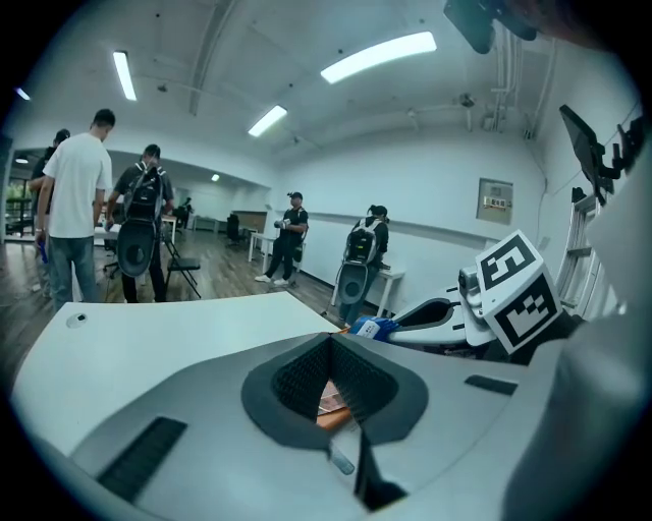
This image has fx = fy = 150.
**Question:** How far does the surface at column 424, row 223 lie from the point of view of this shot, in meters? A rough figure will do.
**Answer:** 1.89 meters.

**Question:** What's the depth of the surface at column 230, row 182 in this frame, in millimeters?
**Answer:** 4594 millimeters.

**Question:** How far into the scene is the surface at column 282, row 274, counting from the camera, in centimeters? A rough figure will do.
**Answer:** 308 centimeters.

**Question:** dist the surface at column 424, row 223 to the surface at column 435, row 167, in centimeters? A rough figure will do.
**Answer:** 84 centimeters.

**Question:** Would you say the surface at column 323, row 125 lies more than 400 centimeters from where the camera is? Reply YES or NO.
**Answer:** NO.

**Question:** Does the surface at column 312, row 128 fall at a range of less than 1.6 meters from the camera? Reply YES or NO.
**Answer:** NO.

